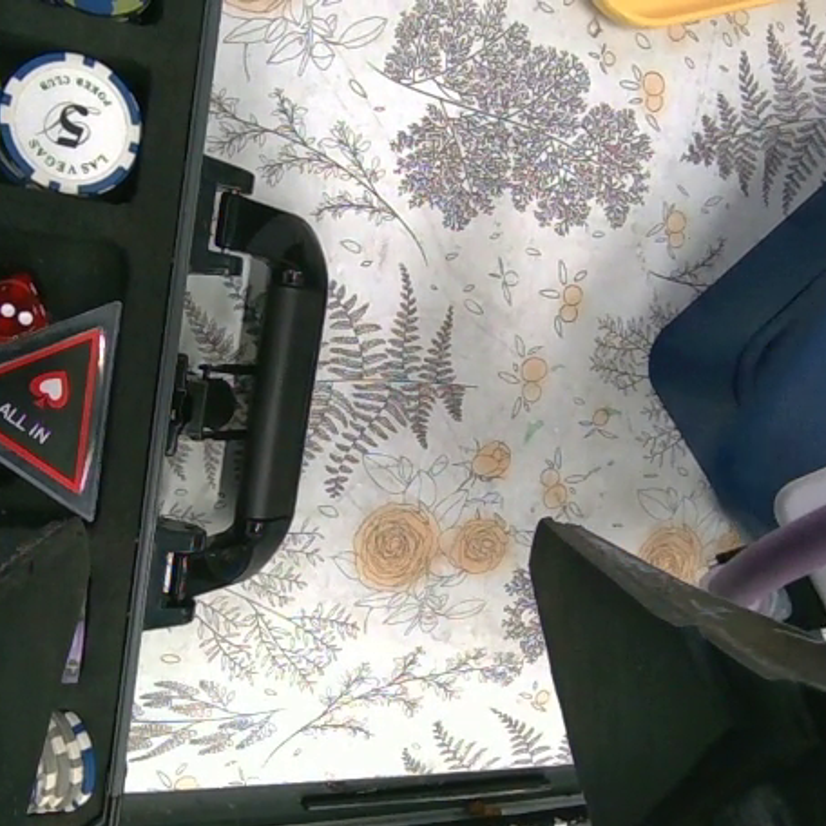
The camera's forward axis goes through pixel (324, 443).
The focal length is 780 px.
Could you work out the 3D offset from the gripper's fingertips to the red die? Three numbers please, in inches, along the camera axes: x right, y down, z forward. (-3.6, -2.3, 3.2)
